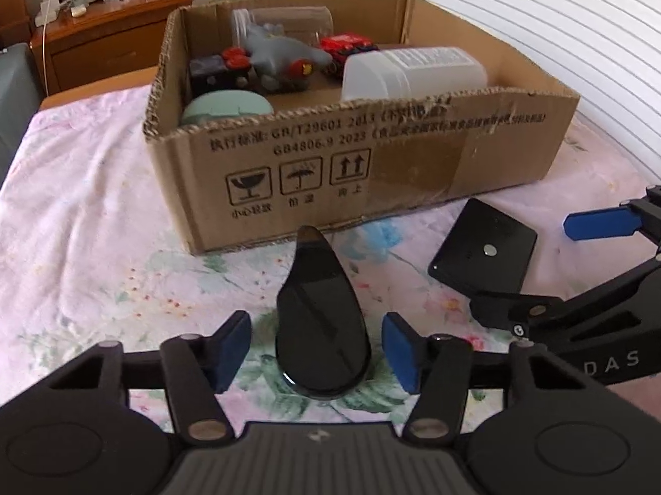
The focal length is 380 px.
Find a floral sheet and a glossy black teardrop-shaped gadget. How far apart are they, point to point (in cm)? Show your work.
Floral sheet: pixel (69, 219), depth ≈ 20.6 cm
Glossy black teardrop-shaped gadget: pixel (322, 320), depth ≈ 15.3 cm
Difference in the image plane ≈ 16.8 cm
Depth difference = 20.6 − 15.3 = 5.3 cm
Total distance = √(difference in the image plane² + depth difference²) = √(16.8² + 5.3²) = 17.6 cm
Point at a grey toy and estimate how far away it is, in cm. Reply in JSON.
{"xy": [274, 50], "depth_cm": 25.2}
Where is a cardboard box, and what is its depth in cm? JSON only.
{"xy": [373, 158], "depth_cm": 17.9}
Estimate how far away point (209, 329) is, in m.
0.165
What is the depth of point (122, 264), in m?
0.187
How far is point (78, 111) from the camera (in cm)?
29.2
